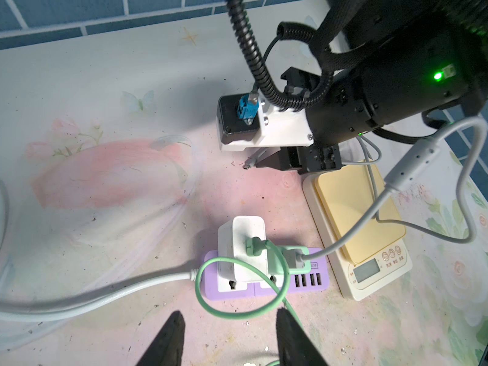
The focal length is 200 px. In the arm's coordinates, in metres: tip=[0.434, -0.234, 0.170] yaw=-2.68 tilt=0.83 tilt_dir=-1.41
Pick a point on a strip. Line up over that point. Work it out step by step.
Strip: pixel (308, 284)
Going straight down, the gripper lands at: (200, 292)
Error right in the image ≈ 0.138 m
Error up in the image ≈ -0.001 m
Image right, in the arm's axes = (cos(yaw), sin(yaw)) = (cos(-2.68), sin(-2.68)) = (-0.895, -0.445)
Image up, in the arm's axes = (-sin(yaw), cos(yaw)) = (0.445, -0.895)
Move = error right × image right + error up × image up = 0.138 × (-0.895, -0.445) + (-0.001) × (0.445, -0.895) = (-0.124, -0.061) m
New position = tip + move = (0.434, -0.234) + (-0.124, -0.061) = (0.310, -0.295) m
Distance to move = √((-0.124)² + (-0.061)²) = 0.138 m
Lined up to begin with (within 0.02 m)? 0.138 ≥ 0.02, so no
